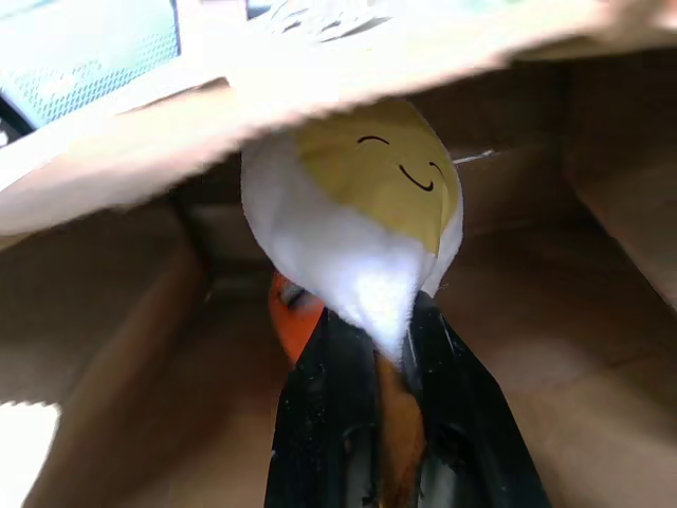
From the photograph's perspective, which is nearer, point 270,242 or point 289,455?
point 289,455

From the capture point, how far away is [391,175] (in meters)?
0.08

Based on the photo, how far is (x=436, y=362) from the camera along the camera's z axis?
6.8 cm

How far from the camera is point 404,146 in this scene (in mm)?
90

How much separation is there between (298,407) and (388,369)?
17 millimetres

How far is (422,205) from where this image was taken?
0.08 metres

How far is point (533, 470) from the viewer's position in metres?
0.06

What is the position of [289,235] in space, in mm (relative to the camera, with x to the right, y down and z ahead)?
(-9, -3, 81)

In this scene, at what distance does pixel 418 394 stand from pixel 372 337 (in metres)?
0.01

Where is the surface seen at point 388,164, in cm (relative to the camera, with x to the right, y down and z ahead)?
(1.1, -1.8, 8.4)

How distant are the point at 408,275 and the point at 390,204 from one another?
14 millimetres

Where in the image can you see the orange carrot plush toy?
(293, 318)

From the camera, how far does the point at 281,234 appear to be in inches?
3.25

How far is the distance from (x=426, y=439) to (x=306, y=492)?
20 millimetres

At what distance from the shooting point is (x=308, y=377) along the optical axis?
0.07 m

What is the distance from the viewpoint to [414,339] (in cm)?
7.0

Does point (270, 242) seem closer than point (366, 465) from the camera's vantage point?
No
